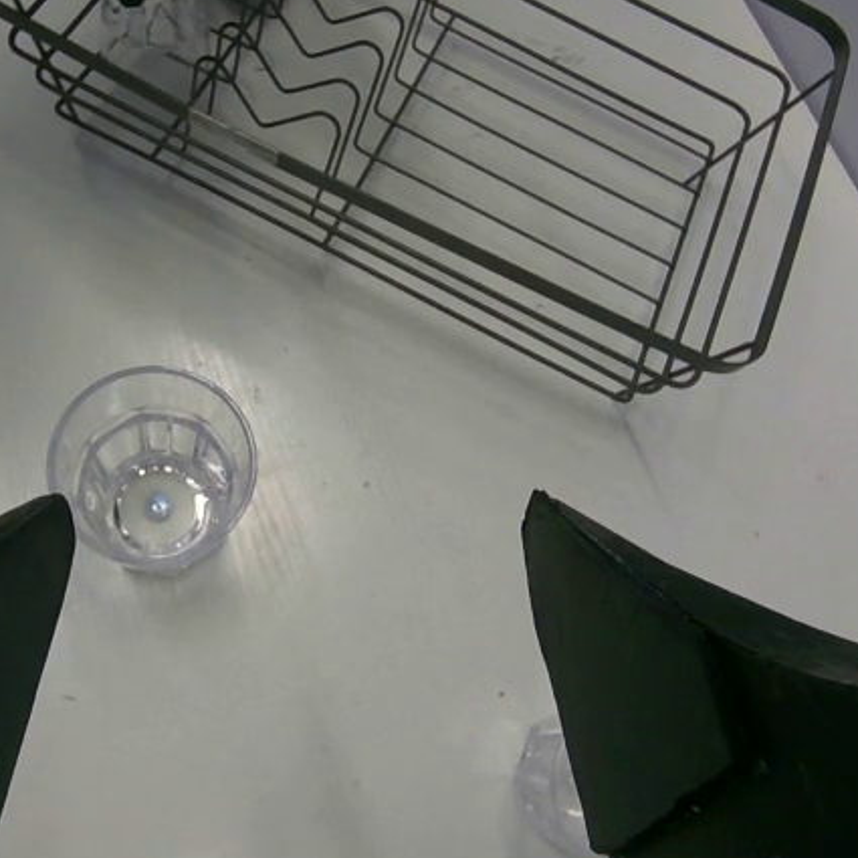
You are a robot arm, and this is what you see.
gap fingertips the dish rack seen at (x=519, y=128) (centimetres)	44.7
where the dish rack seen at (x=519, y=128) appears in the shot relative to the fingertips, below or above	above
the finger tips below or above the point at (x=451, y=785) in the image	above
